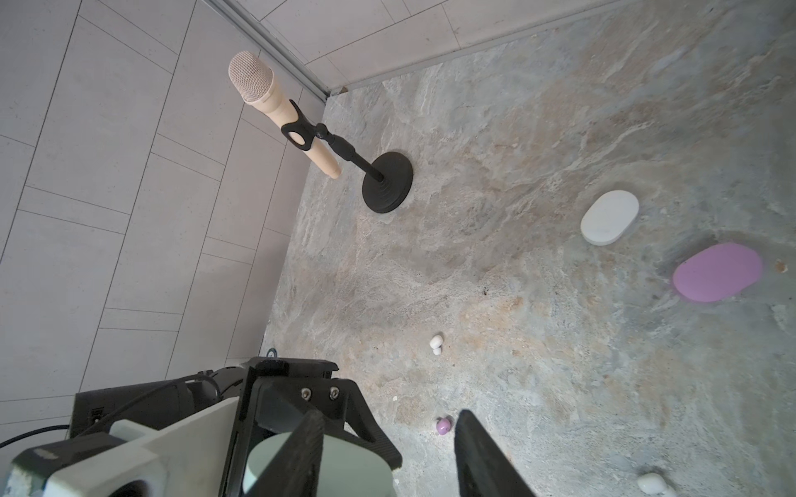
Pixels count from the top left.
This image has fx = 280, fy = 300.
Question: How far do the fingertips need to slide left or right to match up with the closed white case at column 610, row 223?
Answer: 248 mm to the right.

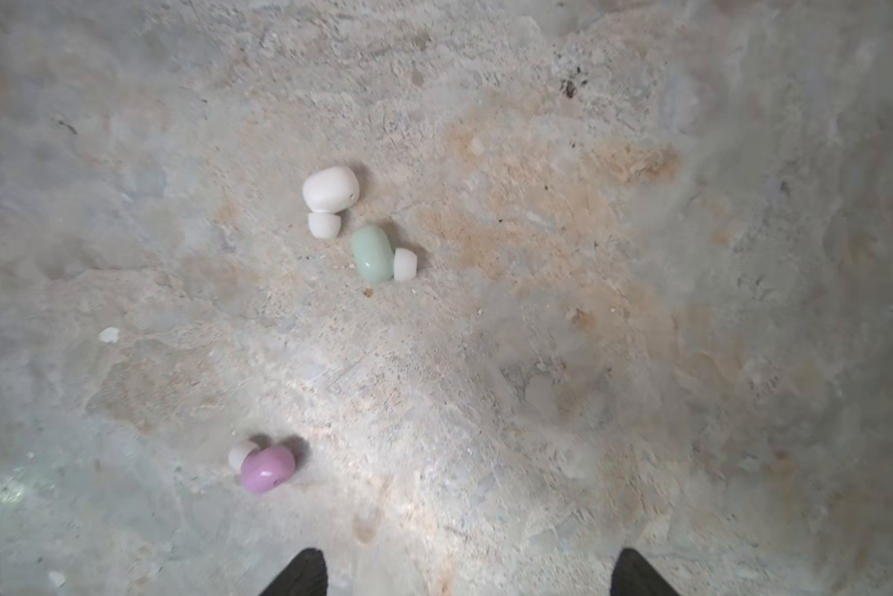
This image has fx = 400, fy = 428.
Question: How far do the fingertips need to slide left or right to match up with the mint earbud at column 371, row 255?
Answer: 36 mm to the left.

